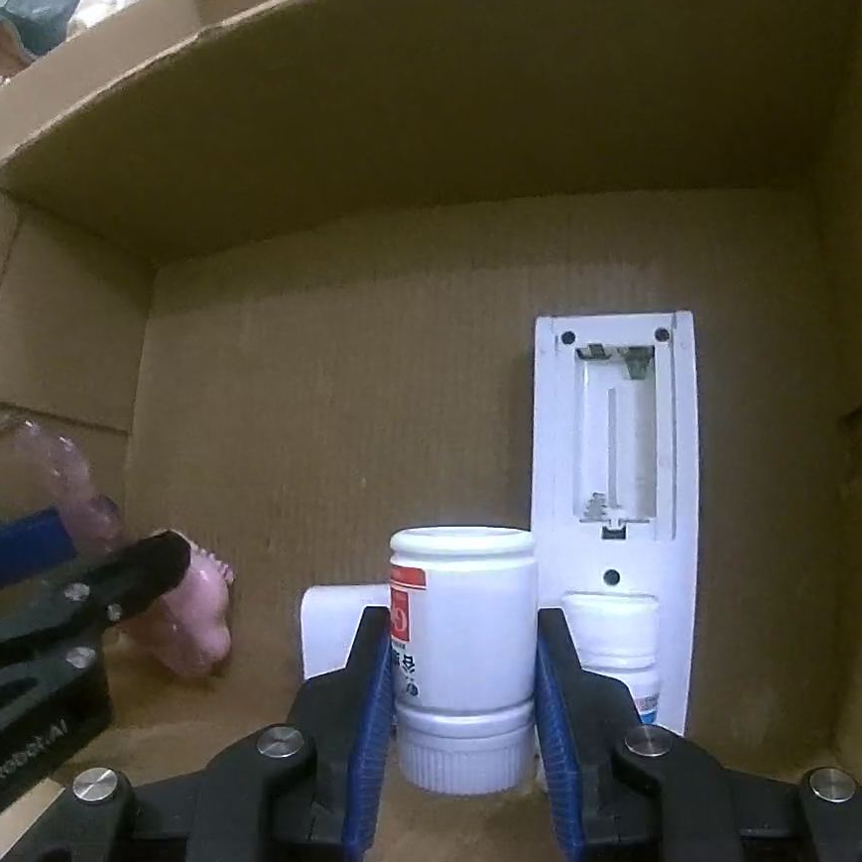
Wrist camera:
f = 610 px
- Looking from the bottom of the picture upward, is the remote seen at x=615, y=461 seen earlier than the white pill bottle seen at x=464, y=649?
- No.
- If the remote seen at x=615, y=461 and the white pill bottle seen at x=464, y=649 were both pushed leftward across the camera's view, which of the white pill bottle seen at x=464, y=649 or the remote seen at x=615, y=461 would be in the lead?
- The white pill bottle.
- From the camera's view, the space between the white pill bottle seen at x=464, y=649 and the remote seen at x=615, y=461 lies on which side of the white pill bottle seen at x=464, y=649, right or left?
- Right.
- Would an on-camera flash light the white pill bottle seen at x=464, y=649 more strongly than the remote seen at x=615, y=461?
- Yes.
